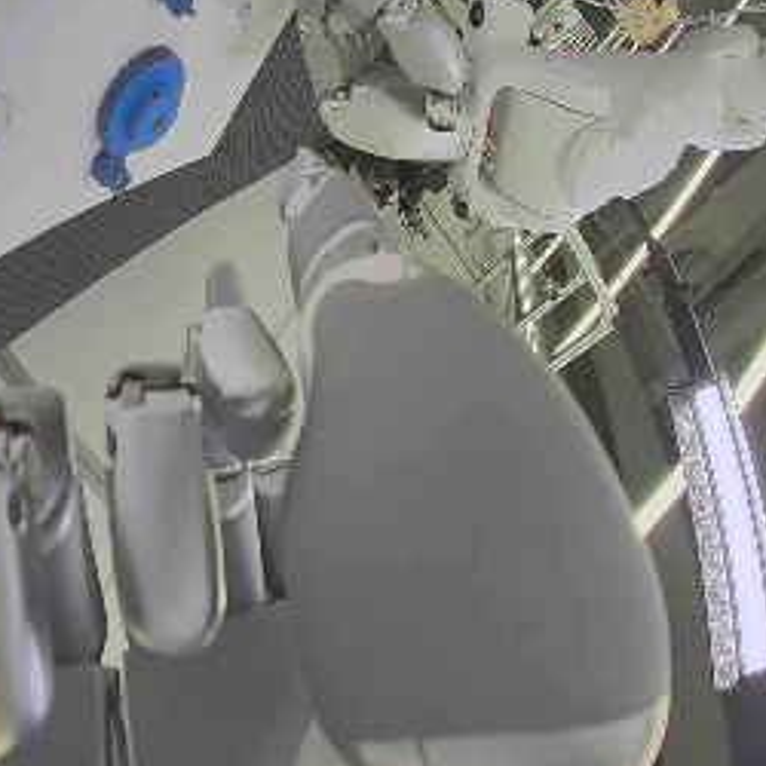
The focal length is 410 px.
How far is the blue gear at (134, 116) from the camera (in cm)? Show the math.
True span ~ 6.0 cm
Edge pixels: (116, 153), (168, 49)
Apparent span = sqrt((168 - 116)**2 + (153 - 49)**2) = 116 px
Distance from the camera = focal length * true span / apparent span = 410 * 6.0 / 116 = 21.2 cm
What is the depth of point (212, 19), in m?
0.231
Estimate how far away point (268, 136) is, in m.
0.534
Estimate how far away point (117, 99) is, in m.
0.197
